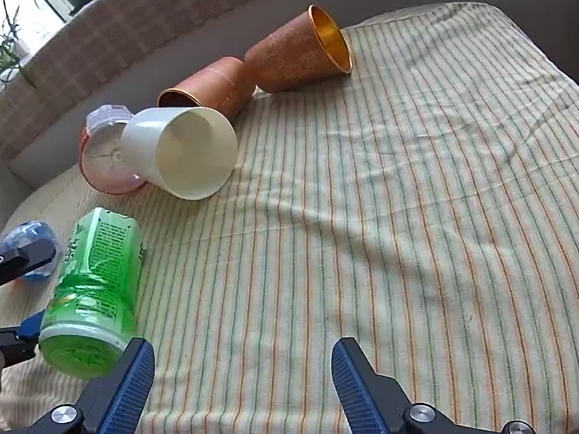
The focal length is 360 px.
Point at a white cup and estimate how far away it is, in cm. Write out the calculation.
Position in the image: (181, 151)
Edge pixels: (178, 106), (179, 198)
Apparent span = √((179 − 178)² + (198 − 106)²) = 92 px
Real span ≈ 7.1 cm
Distance from the camera = focal length × real span / apparent span = 360 × 7.1 / 92 = 27.8 cm
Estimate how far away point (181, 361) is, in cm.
21.2
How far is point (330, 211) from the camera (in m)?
0.218
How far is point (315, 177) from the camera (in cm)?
24.2
